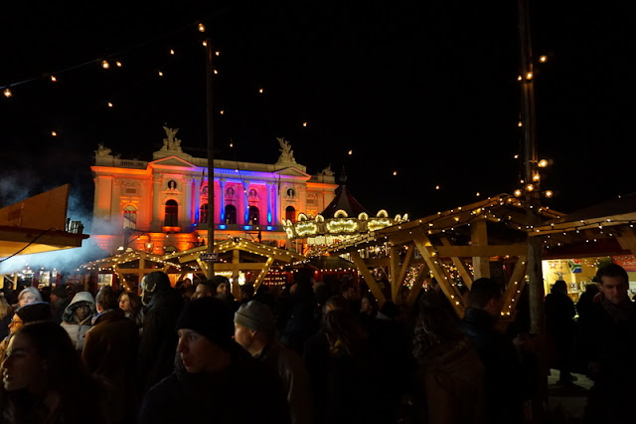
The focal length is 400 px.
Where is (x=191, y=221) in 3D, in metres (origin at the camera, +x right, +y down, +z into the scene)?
(-12.25, 0.91, 38.78)

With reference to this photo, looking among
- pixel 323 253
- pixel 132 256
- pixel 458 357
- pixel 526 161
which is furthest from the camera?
pixel 132 256

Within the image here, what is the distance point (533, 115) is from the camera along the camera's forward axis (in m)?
5.78

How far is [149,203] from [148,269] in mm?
23658

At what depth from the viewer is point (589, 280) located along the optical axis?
11.7 metres

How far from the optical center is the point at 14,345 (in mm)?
1761

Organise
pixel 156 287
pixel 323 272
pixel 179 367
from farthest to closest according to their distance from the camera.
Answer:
pixel 323 272 > pixel 156 287 > pixel 179 367

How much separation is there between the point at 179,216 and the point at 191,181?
142 inches

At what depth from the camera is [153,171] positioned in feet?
125

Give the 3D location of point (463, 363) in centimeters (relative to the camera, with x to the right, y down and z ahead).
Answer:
(90, 93, 247)

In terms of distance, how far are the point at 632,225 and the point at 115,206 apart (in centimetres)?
3987

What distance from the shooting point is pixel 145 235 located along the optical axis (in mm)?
36656

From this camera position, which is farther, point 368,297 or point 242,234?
point 242,234

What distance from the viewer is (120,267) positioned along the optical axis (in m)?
17.8

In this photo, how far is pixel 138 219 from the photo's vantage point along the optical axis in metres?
38.2

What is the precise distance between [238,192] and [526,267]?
3629cm

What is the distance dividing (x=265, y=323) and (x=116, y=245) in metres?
38.4

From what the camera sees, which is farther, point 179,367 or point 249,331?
point 249,331

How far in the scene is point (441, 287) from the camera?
7.54m

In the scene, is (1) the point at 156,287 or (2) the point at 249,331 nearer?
(2) the point at 249,331

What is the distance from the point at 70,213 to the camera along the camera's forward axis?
3994 centimetres

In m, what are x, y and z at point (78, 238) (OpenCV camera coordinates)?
(-3.52, 0.39, 5.88)

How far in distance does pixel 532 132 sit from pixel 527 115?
0.85ft
